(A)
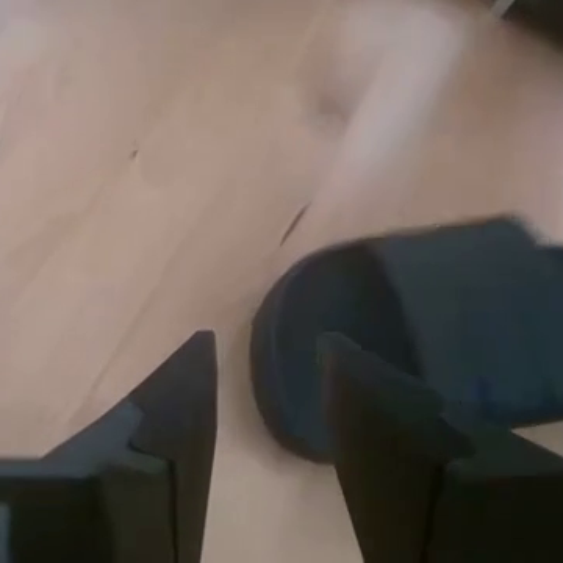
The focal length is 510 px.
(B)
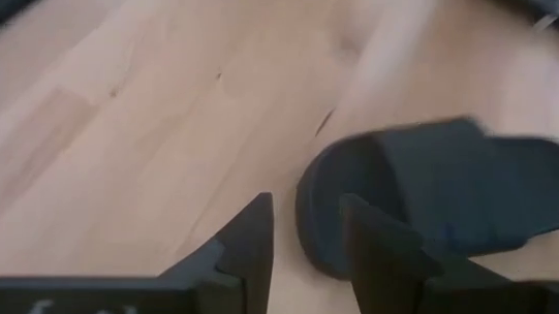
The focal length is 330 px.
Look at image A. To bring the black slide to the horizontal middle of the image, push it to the left.
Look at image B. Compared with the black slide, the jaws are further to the left in the image.
